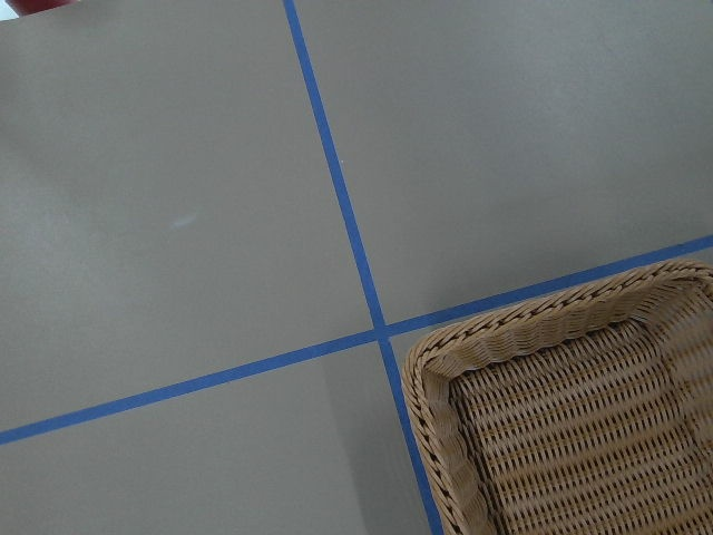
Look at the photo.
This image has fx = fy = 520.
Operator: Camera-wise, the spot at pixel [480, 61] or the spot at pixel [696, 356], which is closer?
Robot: spot at pixel [696, 356]
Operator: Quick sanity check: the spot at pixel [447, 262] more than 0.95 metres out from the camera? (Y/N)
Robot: N
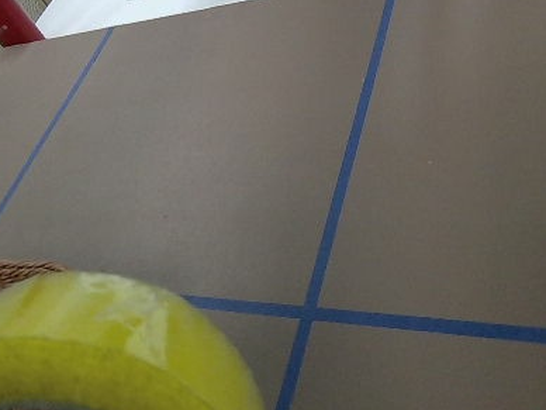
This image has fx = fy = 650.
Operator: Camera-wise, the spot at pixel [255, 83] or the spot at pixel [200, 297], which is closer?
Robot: spot at pixel [200, 297]
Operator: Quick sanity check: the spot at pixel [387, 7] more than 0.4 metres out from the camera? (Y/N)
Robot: Y
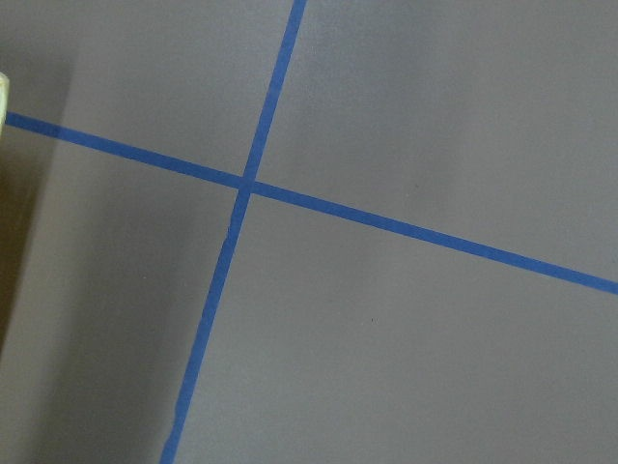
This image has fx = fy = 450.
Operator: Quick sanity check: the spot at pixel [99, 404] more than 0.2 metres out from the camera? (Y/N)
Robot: Y
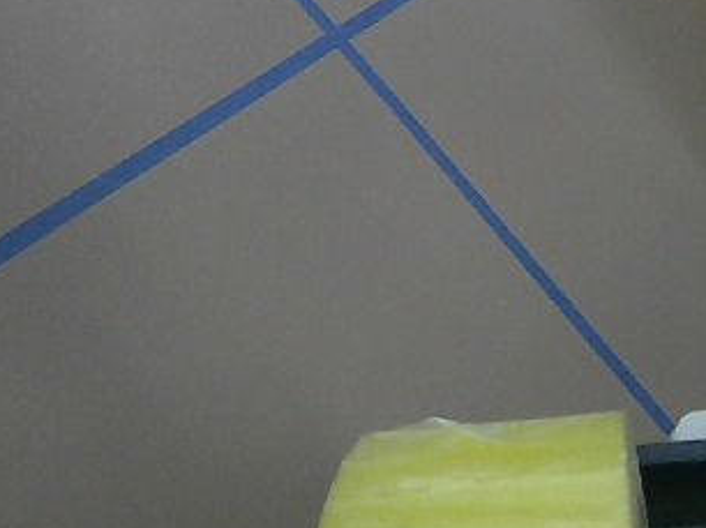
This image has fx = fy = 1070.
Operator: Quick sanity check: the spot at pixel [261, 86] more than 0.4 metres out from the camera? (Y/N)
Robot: Y
